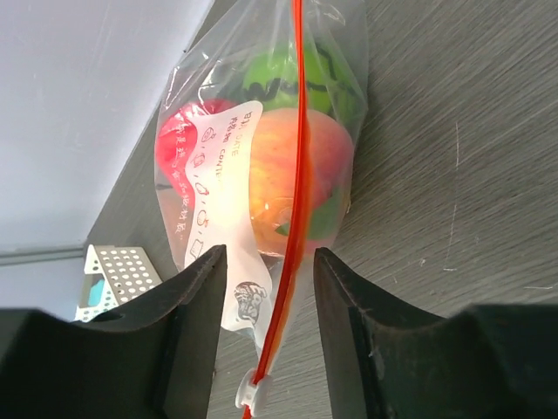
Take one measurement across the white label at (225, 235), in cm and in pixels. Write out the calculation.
Physical size ≈ 12.0 cm
Edge pixels: (219, 113), (231, 330)
Size in the image = √((231 - 219)² + (330 - 113)²) = 217 px
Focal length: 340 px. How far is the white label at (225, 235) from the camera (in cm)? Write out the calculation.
Depth = focal length · physical size / size in the image = 340 · 12.0 / 217 = 18.8 cm
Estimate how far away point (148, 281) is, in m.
0.521
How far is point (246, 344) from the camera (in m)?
0.389
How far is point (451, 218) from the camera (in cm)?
22.5
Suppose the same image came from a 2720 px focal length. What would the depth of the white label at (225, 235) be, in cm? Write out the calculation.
Depth = focal length · physical size / size in the image = 2720 · 12.0 / 217 = 150.4 cm
